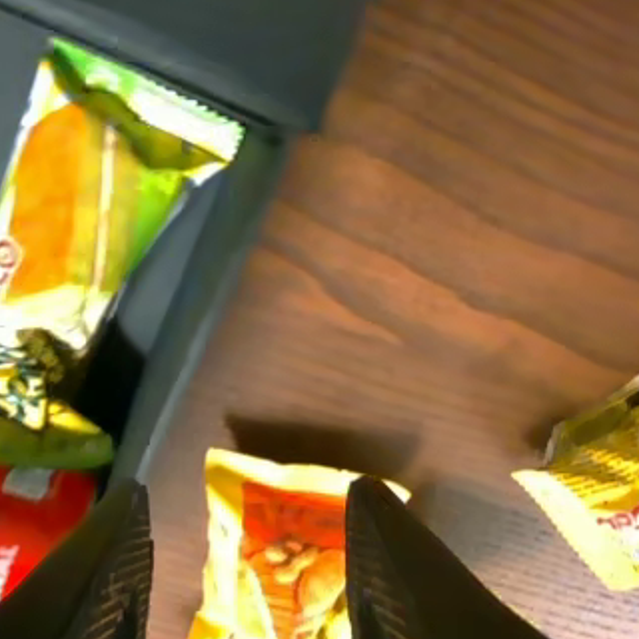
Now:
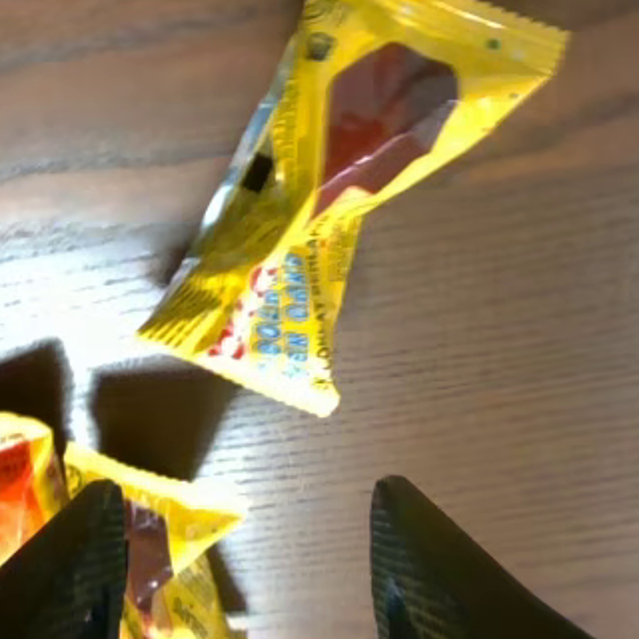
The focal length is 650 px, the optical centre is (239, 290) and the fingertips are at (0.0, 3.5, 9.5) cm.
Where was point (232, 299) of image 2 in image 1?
out of view
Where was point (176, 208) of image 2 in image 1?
[574, 391]
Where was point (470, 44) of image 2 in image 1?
out of view
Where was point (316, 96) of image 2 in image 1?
out of view
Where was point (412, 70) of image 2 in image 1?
out of view
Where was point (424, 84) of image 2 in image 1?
out of view
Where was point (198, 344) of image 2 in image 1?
[600, 504]
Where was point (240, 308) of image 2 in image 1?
out of view
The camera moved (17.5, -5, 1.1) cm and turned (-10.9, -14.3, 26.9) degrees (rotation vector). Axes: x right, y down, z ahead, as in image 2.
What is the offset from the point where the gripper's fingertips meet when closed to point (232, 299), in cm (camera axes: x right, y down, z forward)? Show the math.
In image 1: out of view, so can't triangulate
Estimated depth ≈ 14.8 cm
Right of the camera = (x - centre x) × depth / focal length = (232 - 239) × 14.8 / 650 = -0.2 cm
Down from the camera = (y - centre y) × depth / focal length = (299 - 290) × 14.8 / 650 = 0.2 cm
From the fingertips = (right, down, depth) - fingertips = (-0.2, 0.2, 14.8) - (0.0, 3.5, 9.5) = (-0.2, -3.3, 5.3) cm
Is that point where the fingertips would close? no
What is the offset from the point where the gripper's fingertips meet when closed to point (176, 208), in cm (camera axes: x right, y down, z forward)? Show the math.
In image 1: (574, 391)
Lens distortion: small
Without the rotation = (574, 391) rotated by (10.9, 14.3, -26.9) degrees = (797, 39)
Shift in x = 797 - 176 = 621 px
Pixels from centre = 797 - 239 = 558 px
Depth = (focal length × move right - pixels from centre × move ahead) / shift = (650 × 17.5 - 558 × 1.1) / 621 = (11375 - 613.8) / 621 = 10761.2 / 621 = 17.3 cm
Right of the camera = (x - centre x) × depth / focal length = (176 - 239) × 17.3 / 650 = -1.7 cm
Down from the camera = (y - centre y) × depth / focal length = (208 - 290) × 17.3 / 650 = -2.2 cm
From the fingertips = (right, down, depth) - fingertips = (-1.7, -2.2, 17.3) - (0.0, 3.5, 9.5) = (-1.7, -5.7, 7.8) cm
Is that point where the fingertips would close? no
